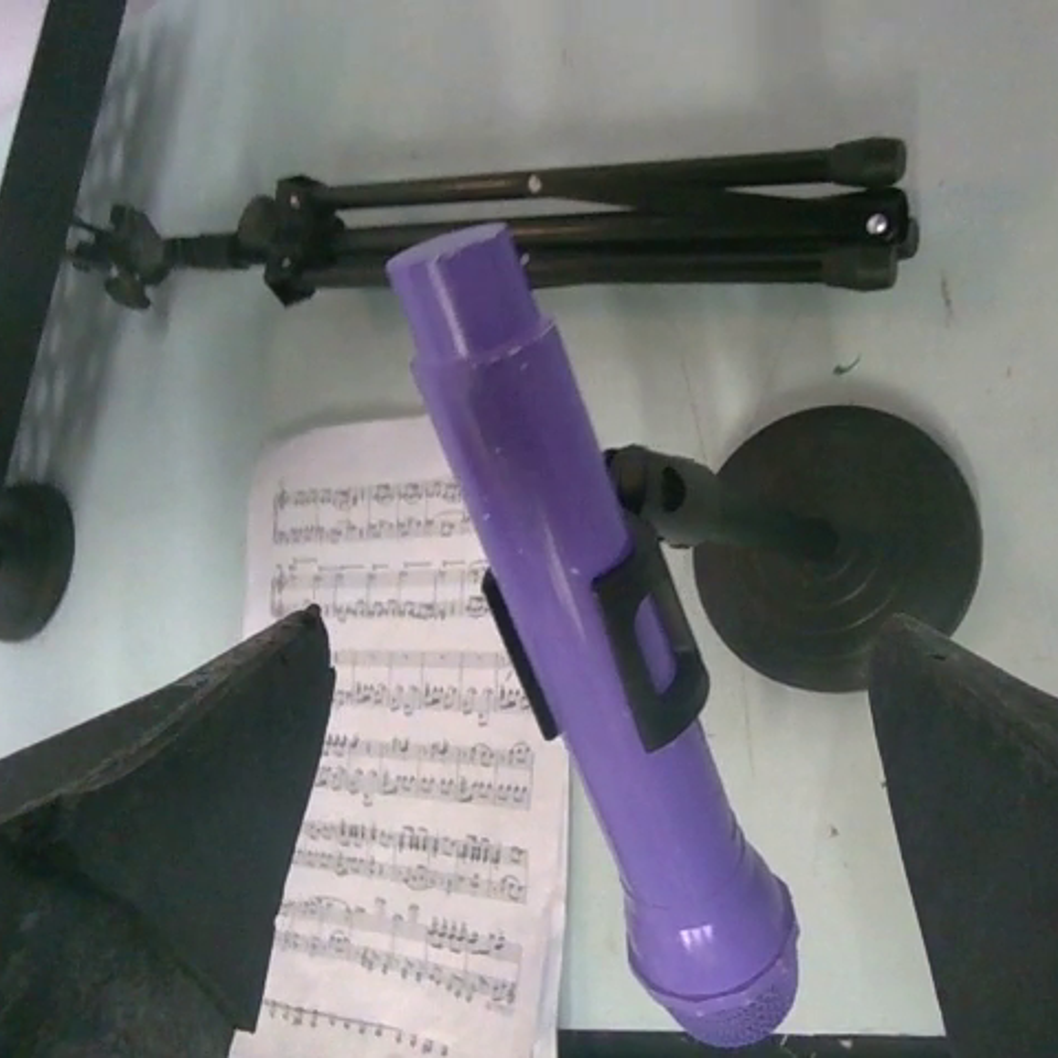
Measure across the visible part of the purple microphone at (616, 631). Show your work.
Actual size ≈ 3.9 cm
Endpoints: (519, 668), (678, 609)
Size in the image = sqrt((678 - 519)^2 + (668 - 609)^2) = 170 px
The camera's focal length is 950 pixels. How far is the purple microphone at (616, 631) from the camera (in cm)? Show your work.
Distance from the camera = focal length * actual size / size in the image = 950 * 3.9 / 170 = 21.8 cm
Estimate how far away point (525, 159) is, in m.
0.492
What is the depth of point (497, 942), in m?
0.420
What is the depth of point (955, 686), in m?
0.115
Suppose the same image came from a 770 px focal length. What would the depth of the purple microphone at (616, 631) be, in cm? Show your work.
Distance from the camera = focal length * actual size / size in the image = 770 * 3.9 / 170 = 17.7 cm
